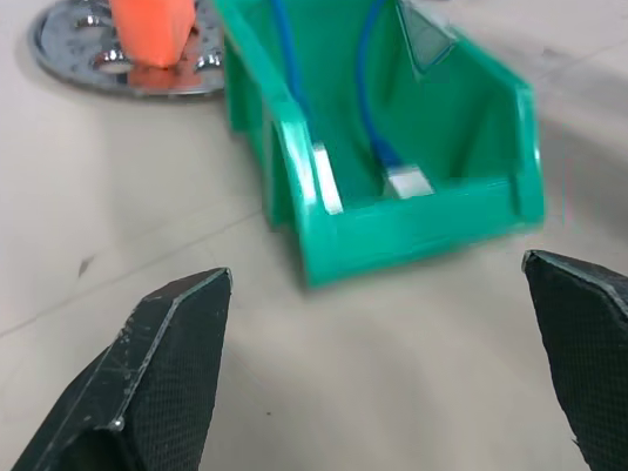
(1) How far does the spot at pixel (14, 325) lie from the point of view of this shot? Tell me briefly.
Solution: Relative to the camera, the spot at pixel (14, 325) sits at a depth of 18.6 cm.
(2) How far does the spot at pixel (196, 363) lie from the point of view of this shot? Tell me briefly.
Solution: Relative to the camera, the spot at pixel (196, 363) sits at a depth of 7.9 cm.
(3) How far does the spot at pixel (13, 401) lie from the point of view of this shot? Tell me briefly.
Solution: Relative to the camera, the spot at pixel (13, 401) sits at a depth of 16.3 cm.
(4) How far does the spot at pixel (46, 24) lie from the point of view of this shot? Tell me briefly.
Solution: Relative to the camera, the spot at pixel (46, 24) sits at a depth of 38.3 cm.
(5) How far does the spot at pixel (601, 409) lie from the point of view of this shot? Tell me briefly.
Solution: Relative to the camera, the spot at pixel (601, 409) sits at a depth of 7.0 cm.
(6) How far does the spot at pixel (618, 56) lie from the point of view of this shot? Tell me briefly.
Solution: Relative to the camera, the spot at pixel (618, 56) sits at a depth of 42.5 cm.
